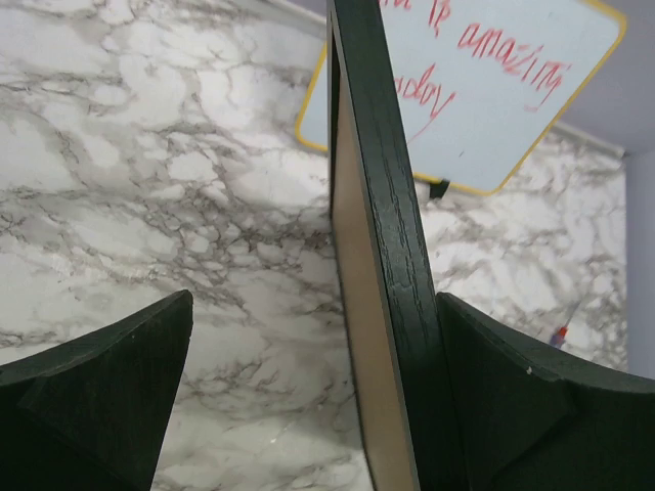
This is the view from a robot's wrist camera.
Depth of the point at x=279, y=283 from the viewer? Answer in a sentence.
The camera's distance to the point at x=279, y=283 comes out to 530 millimeters.
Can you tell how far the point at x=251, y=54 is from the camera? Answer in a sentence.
The point at x=251, y=54 appears at a camera distance of 557 millimeters.
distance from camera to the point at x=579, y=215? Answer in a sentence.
The scene depth at the point at x=579, y=215 is 772 millimeters.
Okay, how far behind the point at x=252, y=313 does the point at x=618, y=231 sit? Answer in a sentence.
The depth gap between the point at x=252, y=313 and the farther point at x=618, y=231 is 298 millimeters.
